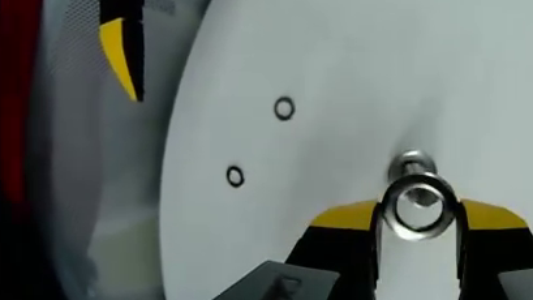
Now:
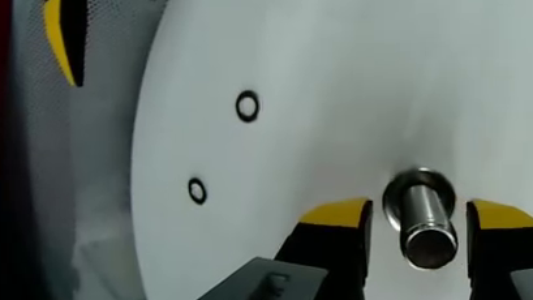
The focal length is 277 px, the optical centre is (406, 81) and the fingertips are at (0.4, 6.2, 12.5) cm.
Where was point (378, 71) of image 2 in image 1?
[386, 86]
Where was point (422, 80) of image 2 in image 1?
[419, 95]
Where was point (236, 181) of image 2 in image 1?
[272, 168]
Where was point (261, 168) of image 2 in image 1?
[294, 157]
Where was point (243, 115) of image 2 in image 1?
[280, 115]
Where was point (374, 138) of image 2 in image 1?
[382, 136]
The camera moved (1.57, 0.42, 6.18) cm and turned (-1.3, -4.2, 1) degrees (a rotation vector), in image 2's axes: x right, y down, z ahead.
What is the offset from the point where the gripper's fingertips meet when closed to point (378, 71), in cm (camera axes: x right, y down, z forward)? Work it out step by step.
In image 1: (386, 86)
Lens distortion: small
Corrected for the turn = (386, 86) rotated by (1.3, 4.2, -1) degrees = (406, 80)
Shift in x = 406 - 378 = 28 px
Pixels from centre = 406 - 406 = 0 px
Depth = (focal length · move right - pixels from centre · move ahead) / shift = (277 · 1.57 - 0 · 6.18) / 28 = (434.89 - 0) / 28 = 434.89 / 28 = 15.5 cm
Right of the camera = (x - centre x) · depth / focal length = (378 - 406) · 15.5 / 277 = -1.6 cm
Down from the camera = (y - centre y) · depth / focal length = (71 - 81) · 15.5 / 277 = -0.6 cm
Offset = (right, down, depth) - fingertips = (-1.6, -0.6, 15.5) - (0.4, 6.2, 12.5) = (-2.0, -6.8, 3.0) cm
If I closed now, would that point be between the fingertips? no
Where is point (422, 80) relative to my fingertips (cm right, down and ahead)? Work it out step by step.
In image 1: (419, 95)
Lens distortion: too large to triangulate
Depth by eye ≈ 15.0 cm
Right of the camera = (x - centre x) · depth / focal length = (422 - 406) · 15.0 / 277 = 0.9 cm
Down from the camera = (y - centre y) · depth / focal length = (80 - 81) · 15.0 / 277 = -0.1 cm
Offset = (right, down, depth) - fingertips = (0.9, -0.1, 15.0) - (0.4, 6.2, 12.5) = (0.5, -6.3, 2.5) cm
If I closed now, would that point be between the fingertips? no
